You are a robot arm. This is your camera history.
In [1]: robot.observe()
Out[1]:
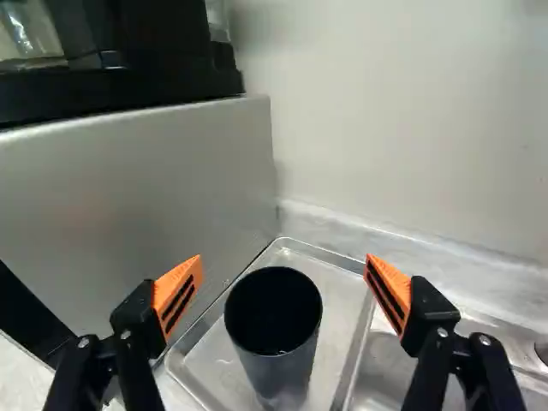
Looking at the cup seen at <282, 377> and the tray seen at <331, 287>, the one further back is the tray.
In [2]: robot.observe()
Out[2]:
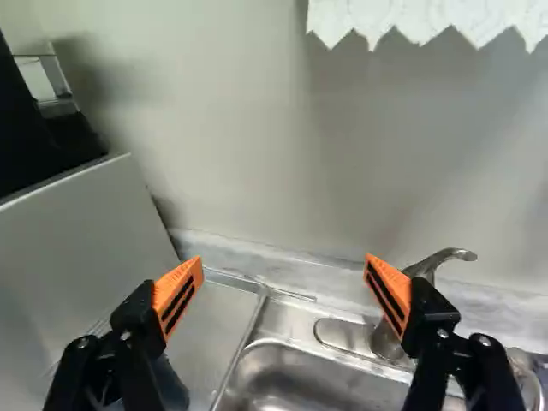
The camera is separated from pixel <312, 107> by 11.7 inches.
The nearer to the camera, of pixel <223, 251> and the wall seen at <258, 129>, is the wall seen at <258, 129>.
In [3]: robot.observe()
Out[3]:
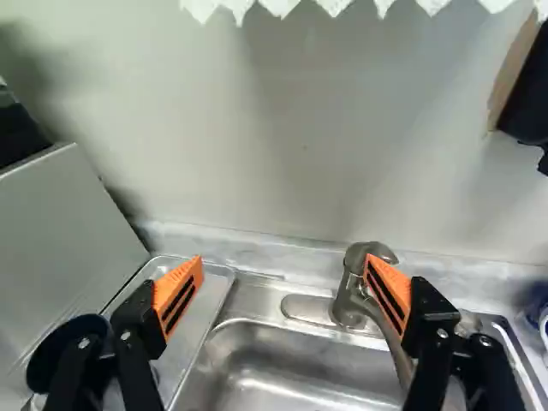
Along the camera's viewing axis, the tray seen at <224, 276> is 19.2 inches out.
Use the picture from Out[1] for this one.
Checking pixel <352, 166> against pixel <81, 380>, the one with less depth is pixel <81, 380>.
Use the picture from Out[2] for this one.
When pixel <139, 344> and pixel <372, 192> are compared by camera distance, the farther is pixel <372, 192>.
